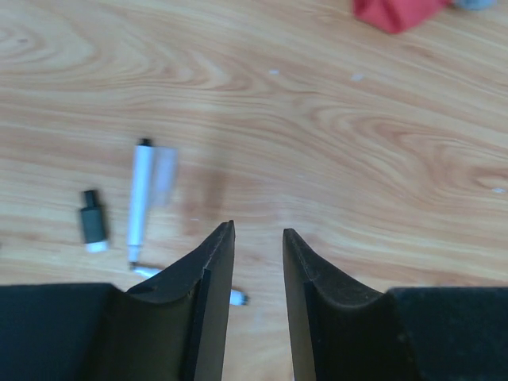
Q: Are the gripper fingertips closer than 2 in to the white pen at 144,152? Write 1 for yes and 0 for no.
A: 0
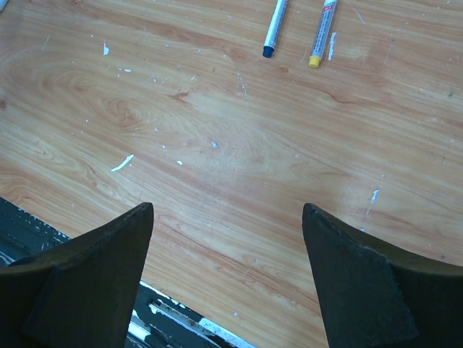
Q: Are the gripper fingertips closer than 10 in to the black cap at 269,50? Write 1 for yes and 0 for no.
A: 1
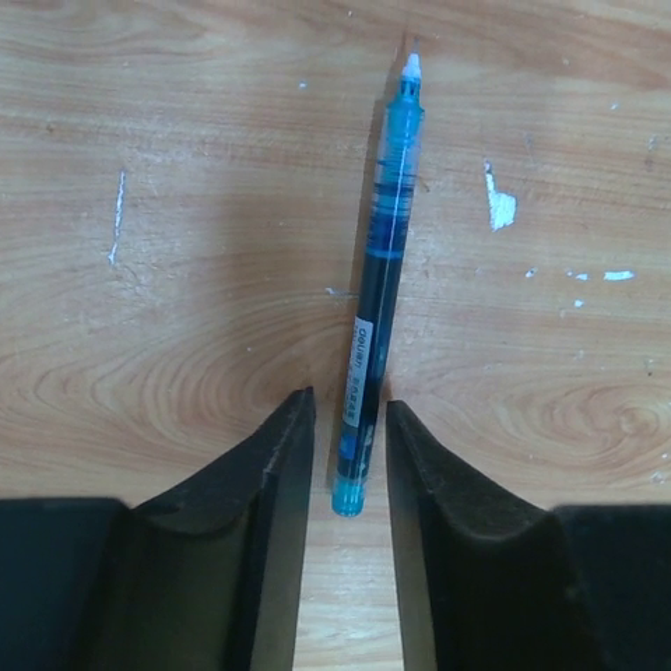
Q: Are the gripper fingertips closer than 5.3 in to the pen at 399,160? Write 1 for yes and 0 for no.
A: 1
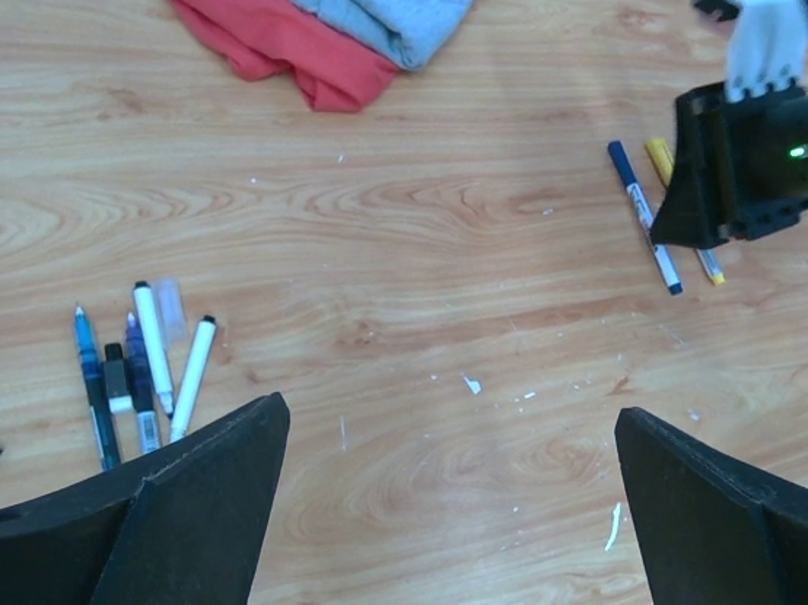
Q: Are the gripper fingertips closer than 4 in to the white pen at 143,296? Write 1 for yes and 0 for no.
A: 0
